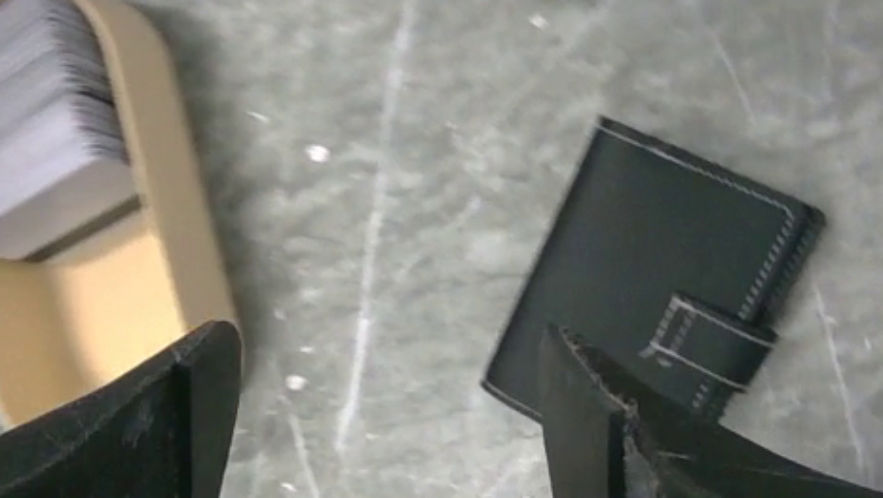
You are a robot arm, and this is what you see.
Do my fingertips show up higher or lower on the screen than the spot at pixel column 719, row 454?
higher

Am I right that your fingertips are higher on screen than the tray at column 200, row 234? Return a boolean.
false

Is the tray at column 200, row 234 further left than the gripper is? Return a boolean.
true

